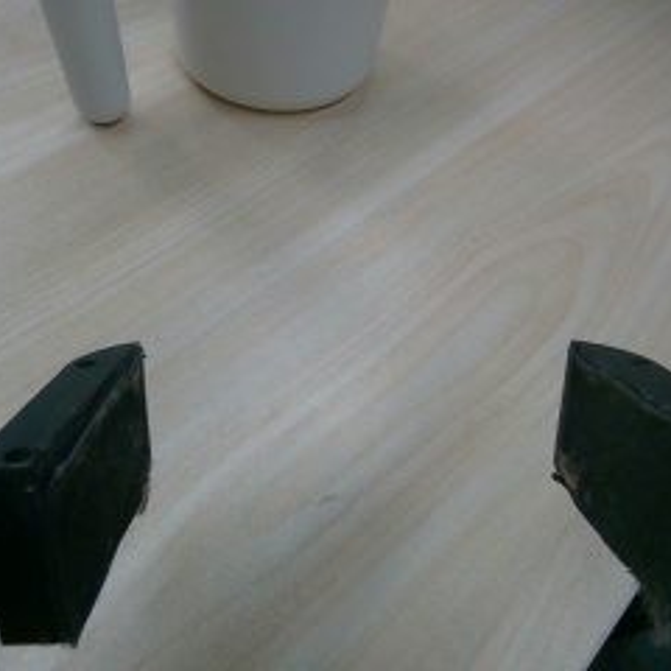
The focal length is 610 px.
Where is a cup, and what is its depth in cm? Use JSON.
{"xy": [280, 54], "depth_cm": 18.4}
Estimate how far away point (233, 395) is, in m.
0.145
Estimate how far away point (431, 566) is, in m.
0.127
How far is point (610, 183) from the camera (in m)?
0.199
